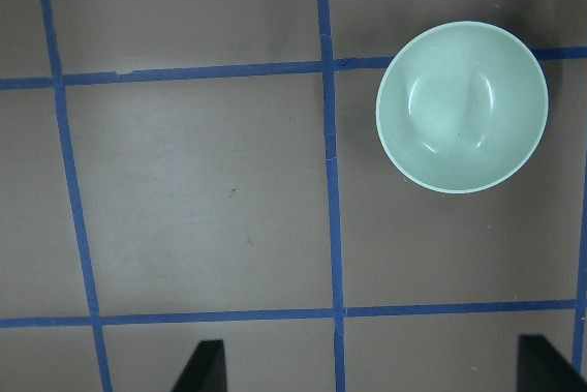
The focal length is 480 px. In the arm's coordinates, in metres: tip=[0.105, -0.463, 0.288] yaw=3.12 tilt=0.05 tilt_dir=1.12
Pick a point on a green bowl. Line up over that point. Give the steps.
Green bowl: pixel (462, 99)
Where the gripper would land: (354, 192)
Error right in the picture ≈ 0.097 m
Error up in the picture ≈ 0.083 m
Picture right, in the arm's axes = (cos(yaw), sin(yaw)) = (cos(3.12), sin(3.12)) = (-1.000, 0.022)
Picture up, in the arm's axes = (-sin(yaw), cos(yaw)) = (-0.022, -1.000)
Move = error right * picture right + error up * picture up = 0.097 * (-1.000, 0.022) + 0.083 * (-0.022, -1.000) = (-0.099, -0.081) m
Target = tip + move = (0.105, -0.463) + (-0.099, -0.081) = (0.006, -0.544) m
Distance to move = sqrt((-0.099)^2 + (-0.081)^2) = 0.128 m
Already lined up (within 0.02 m)? 0.128 >= 0.02, so no
